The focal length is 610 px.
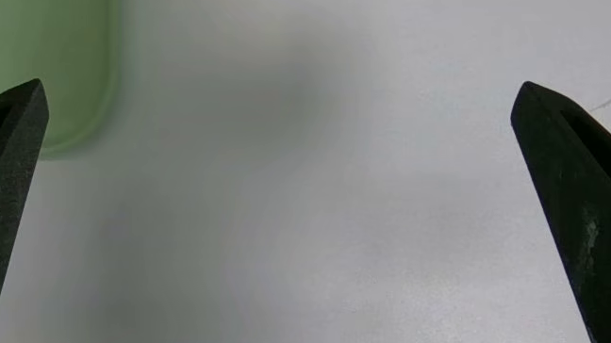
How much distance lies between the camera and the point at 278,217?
0.842ft

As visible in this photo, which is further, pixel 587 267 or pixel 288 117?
pixel 288 117

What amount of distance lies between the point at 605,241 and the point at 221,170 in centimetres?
18.2

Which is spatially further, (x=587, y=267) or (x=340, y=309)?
(x=340, y=309)

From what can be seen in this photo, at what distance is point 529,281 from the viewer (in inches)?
10.22

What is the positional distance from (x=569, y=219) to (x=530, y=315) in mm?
174

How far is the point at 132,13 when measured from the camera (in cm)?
25.1

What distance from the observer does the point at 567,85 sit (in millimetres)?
256

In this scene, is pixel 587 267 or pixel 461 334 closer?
pixel 587 267

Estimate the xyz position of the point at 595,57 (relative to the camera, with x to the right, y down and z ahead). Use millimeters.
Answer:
(114, -46, 256)

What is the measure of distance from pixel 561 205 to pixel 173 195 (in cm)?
18.1

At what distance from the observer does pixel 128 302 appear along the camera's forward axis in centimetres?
25.8

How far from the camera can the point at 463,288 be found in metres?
0.259

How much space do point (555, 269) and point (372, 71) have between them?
0.106 meters

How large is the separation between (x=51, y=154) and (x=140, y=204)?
4.5 centimetres

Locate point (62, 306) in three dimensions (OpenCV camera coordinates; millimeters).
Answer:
(-105, 59, 257)

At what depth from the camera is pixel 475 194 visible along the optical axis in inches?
10.14

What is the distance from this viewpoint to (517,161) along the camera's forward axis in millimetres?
257

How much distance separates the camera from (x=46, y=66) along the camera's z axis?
0.819 feet

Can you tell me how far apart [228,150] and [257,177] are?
0.017 metres

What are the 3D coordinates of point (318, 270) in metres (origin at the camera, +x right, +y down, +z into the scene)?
(0.004, 0.041, 0.258)
